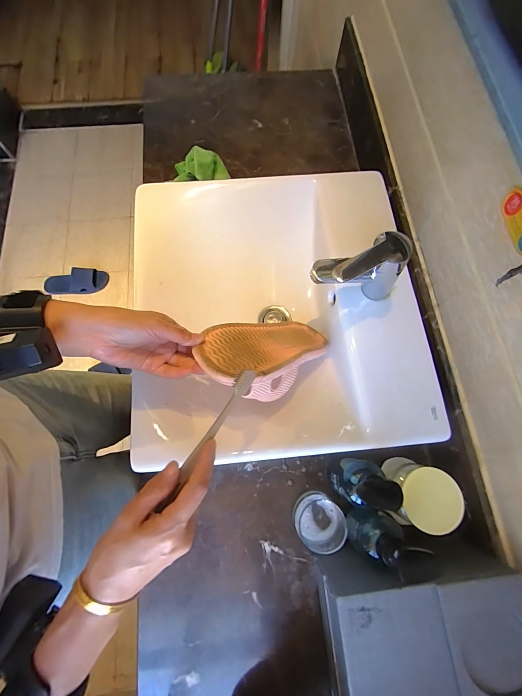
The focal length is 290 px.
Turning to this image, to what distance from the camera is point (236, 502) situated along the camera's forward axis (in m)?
0.484

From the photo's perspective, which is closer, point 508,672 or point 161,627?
point 508,672

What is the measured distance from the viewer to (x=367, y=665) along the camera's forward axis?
1.054ft

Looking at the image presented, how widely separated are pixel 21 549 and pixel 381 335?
0.487 m

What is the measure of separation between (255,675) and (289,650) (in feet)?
0.190

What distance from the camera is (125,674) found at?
97.7 centimetres

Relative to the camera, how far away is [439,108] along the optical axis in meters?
0.435

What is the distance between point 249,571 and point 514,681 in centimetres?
33.0

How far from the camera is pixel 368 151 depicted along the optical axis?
0.666 meters

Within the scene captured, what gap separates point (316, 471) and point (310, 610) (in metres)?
0.197

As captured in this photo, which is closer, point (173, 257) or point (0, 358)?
point (0, 358)

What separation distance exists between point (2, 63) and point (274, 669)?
286.7 centimetres

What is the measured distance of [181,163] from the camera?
639 mm

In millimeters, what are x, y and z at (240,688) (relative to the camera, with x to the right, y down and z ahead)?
(-30, 497, 425)

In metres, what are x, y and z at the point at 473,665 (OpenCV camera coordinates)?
(0.240, 0.358, 0.328)

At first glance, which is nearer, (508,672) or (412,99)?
(508,672)

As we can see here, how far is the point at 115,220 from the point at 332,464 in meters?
1.391

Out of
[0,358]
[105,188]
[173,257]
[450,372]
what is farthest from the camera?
[105,188]

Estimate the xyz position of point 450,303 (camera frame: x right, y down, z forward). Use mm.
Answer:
(292, -68, 448)

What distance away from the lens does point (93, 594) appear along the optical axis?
0.690ft

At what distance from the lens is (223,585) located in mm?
454

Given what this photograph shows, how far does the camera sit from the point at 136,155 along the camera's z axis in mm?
1516

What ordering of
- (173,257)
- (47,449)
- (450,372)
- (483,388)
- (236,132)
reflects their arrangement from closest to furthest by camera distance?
(47,449) < (483,388) < (450,372) < (173,257) < (236,132)
